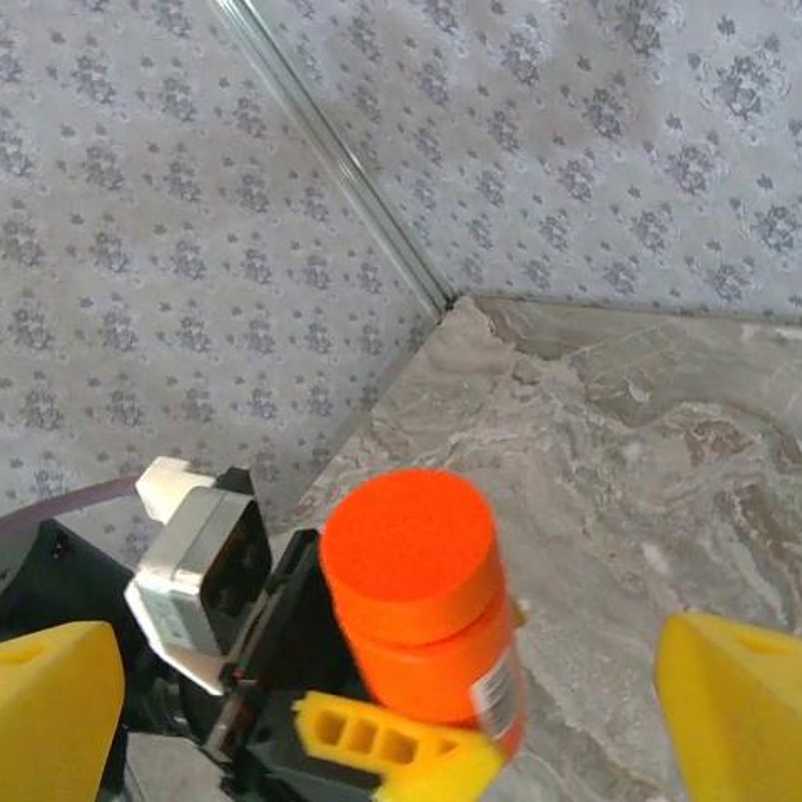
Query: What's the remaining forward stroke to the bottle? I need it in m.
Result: 0.059m.
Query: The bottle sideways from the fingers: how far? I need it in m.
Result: Right: 0.010m.
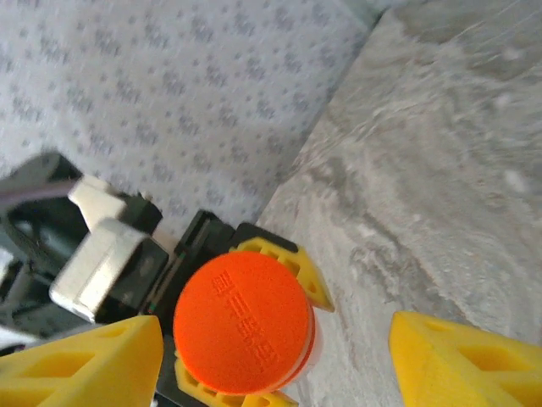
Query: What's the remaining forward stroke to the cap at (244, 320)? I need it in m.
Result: 0.019m.
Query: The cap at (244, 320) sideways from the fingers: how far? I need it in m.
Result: Left: 0.011m.
